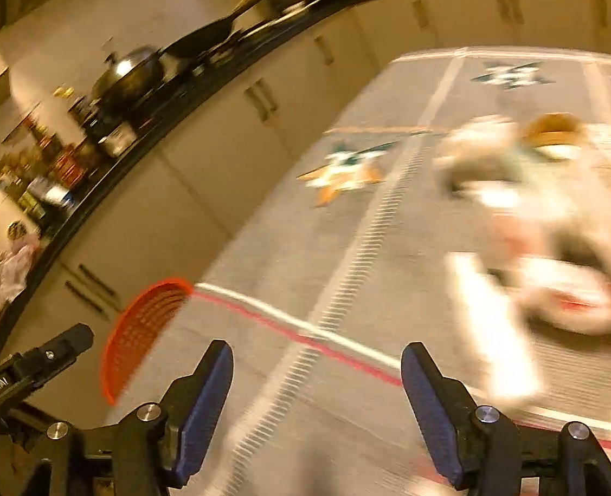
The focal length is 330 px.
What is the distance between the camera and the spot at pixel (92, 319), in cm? 73.3 centimetres
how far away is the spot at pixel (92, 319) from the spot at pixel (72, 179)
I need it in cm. 41.3 centimetres
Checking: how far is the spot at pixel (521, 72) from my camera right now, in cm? 32.4 centimetres
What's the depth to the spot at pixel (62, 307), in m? 0.666 metres
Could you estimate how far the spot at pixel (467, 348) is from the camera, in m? 0.164 metres
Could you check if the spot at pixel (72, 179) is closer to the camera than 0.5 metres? no
